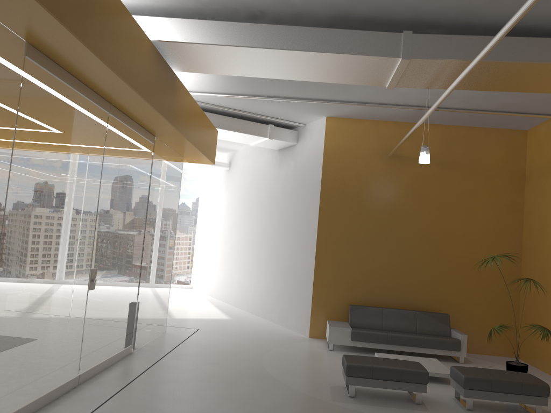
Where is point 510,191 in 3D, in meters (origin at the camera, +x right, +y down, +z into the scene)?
(4.69, -0.29, 9.50)

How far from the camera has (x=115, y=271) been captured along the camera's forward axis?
6262mm

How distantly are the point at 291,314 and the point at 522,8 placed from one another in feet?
25.3

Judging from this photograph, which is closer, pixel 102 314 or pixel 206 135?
pixel 102 314

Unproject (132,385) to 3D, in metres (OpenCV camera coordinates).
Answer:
(-1.68, 2.10, 5.60)

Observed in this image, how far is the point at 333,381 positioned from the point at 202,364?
1.86m

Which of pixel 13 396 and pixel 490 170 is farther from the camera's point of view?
pixel 490 170

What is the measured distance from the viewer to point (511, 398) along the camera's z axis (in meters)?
5.69

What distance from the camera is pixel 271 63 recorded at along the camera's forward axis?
5.96m

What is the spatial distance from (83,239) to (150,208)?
7.17 feet

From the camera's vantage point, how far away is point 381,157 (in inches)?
382

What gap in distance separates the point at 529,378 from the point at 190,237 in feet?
41.2

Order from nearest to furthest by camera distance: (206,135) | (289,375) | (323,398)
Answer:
(323,398), (289,375), (206,135)

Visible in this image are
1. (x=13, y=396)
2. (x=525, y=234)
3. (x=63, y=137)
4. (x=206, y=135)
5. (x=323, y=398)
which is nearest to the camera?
(x=13, y=396)

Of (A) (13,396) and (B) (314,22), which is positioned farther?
(B) (314,22)

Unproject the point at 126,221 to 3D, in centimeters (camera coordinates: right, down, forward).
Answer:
(-203, 20, 651)

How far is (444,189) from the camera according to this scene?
9.58 meters

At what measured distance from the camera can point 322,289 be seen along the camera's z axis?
9.56 m

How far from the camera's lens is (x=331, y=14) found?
556 centimetres

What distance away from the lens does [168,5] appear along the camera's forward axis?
568 centimetres

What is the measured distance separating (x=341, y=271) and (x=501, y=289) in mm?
3127

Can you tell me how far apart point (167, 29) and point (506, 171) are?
283 inches

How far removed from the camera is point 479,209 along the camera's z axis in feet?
31.2
